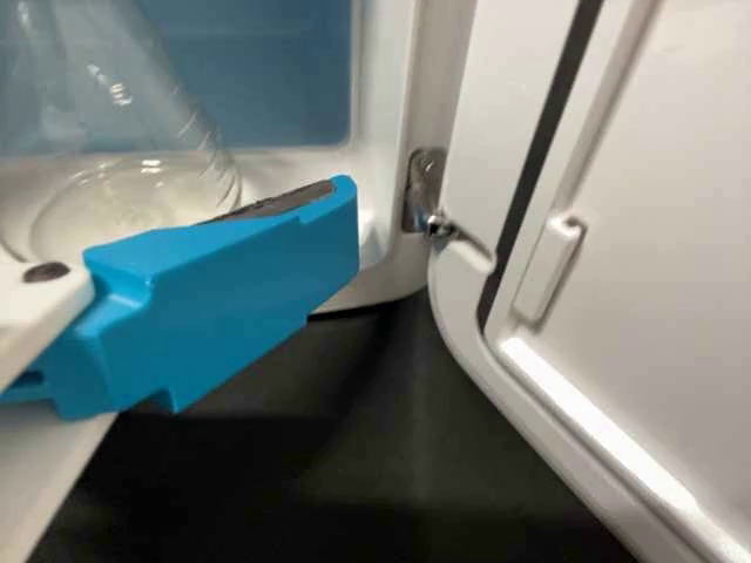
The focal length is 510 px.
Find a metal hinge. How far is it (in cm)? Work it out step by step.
Location: (424, 217)
Opposite edges: (429, 148), (429, 237)
Size in pixels = 237 − 148 = 89 px
Real size ≈ 2.8 cm
Depth = focal length × real size / size in pixels = 510 × 2.8 / 89 = 16.0 cm
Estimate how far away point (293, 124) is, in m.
0.258
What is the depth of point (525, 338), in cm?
15.8
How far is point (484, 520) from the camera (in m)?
0.160
